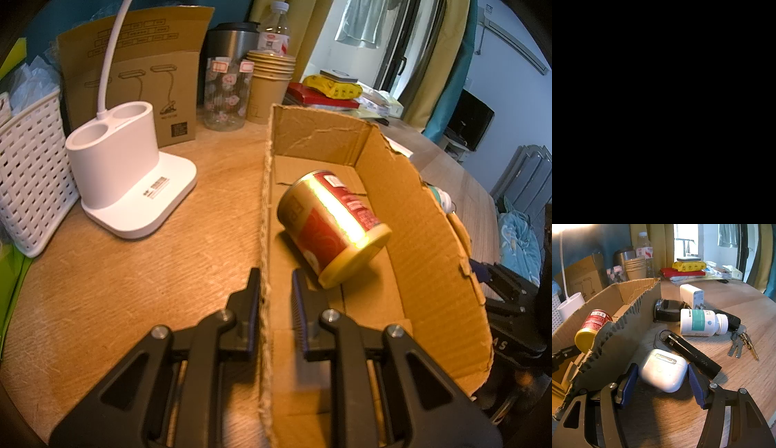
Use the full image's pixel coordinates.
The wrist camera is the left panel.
<question>How far is the red can seen at (332, 228) from me, looking through this camera in centimetres? Digits only.</question>
<answer>11.4</answer>
<question>Please report the distance between the lens and point (108, 189). [centimetres] Digits only.</question>
<answer>13.1</answer>
<question>Tell me how far into the scene point (154, 142) sits, measured from the camera. [centimetres] Digits only.</question>
<answer>16.6</answer>
<question>Report the depth value at point (429, 298). [centimetres] Digits only.</question>
<answer>11.3</answer>
<question>Give me the range from the camera to the wooden tabletop seen at (138, 275). [centimetres] Digits only.</question>
<answer>12.2</answer>
<question>How far is point (239, 275) from where the picture was taken in centimetres? Digits only.</question>
<answer>14.0</answer>
<question>Please report the distance between the lens and point (134, 107). [centimetres] Digits only.</question>
<answer>14.7</answer>
